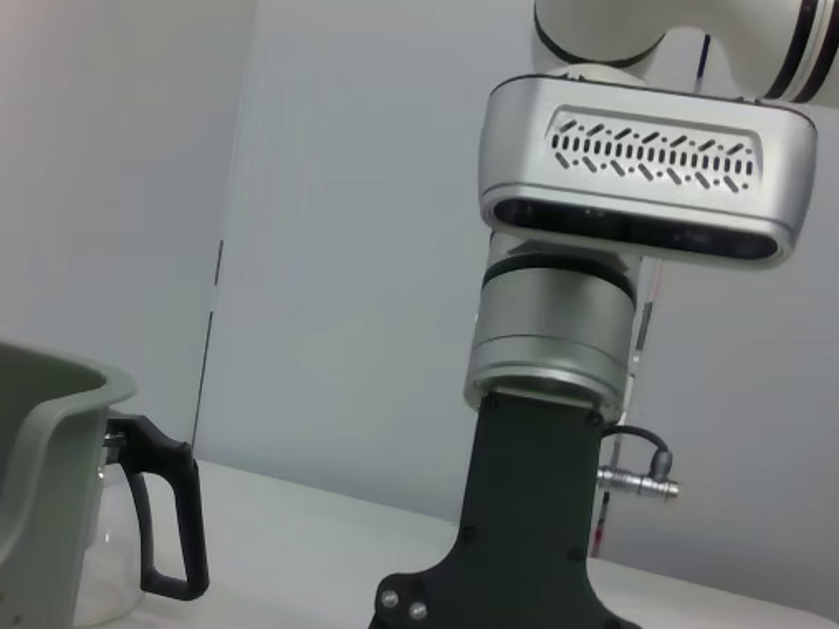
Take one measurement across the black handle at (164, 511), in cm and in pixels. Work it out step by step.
Real span ~ 11.4 cm
Endpoints: (140, 416), (188, 600)
Span in pixels = sqrt((188 - 140)**2 + (600 - 416)**2) = 190 px
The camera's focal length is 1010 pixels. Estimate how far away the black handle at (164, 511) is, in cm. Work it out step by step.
Depth = focal length * real span / span in pixels = 1010 * 11.4 / 190 = 60.6 cm
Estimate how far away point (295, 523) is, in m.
0.824
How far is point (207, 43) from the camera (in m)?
0.859
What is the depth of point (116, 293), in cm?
80.5
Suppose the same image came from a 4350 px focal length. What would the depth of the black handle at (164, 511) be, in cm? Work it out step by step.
Depth = focal length * real span / span in pixels = 4350 * 11.4 / 190 = 261.0 cm
